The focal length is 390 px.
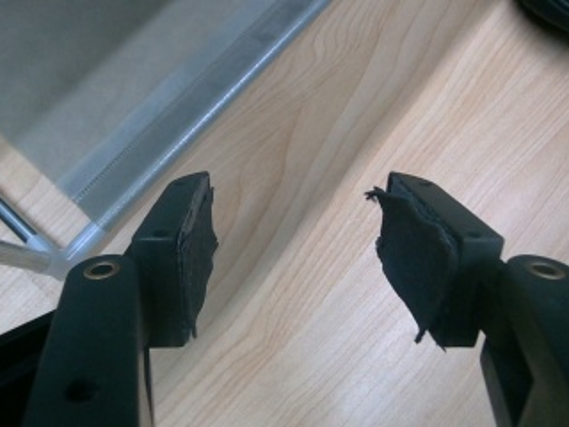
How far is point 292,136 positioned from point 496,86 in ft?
0.46

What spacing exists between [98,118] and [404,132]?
0.19 meters

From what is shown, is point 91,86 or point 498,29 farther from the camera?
point 498,29

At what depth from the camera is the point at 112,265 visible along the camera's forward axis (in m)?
0.08

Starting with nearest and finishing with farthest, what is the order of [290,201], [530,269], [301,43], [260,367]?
[530,269] < [260,367] < [290,201] < [301,43]

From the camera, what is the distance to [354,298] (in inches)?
8.50

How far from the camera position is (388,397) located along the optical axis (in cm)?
20.4

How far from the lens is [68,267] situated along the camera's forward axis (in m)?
0.20

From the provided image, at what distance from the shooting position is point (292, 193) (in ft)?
0.75

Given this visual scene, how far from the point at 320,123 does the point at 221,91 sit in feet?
0.21

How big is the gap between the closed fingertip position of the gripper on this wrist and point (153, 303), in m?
0.05

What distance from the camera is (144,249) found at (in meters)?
0.08

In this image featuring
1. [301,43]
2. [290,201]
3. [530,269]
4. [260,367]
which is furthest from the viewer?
[301,43]

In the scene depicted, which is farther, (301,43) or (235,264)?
(301,43)

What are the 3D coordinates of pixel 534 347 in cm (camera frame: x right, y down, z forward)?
(3.9, 2.1, 6.2)

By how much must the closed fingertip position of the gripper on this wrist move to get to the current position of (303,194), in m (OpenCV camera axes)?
(0.010, -0.006, 0.121)

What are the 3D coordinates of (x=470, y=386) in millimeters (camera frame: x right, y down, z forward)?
(99, 93, 208)

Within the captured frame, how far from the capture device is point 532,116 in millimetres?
250

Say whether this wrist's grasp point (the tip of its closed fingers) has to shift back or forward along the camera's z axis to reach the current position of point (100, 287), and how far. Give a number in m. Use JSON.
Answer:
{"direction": "back", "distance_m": 0.038}

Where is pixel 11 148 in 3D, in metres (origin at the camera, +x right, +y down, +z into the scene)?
(-0.164, -0.039, 0.225)

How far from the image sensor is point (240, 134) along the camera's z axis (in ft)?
0.77

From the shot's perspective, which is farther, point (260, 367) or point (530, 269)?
point (260, 367)

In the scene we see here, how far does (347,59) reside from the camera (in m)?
0.25

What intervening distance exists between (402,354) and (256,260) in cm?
9.4

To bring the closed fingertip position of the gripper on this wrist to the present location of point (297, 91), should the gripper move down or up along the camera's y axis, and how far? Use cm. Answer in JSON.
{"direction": "up", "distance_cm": 7.3}

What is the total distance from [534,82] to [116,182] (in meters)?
0.27
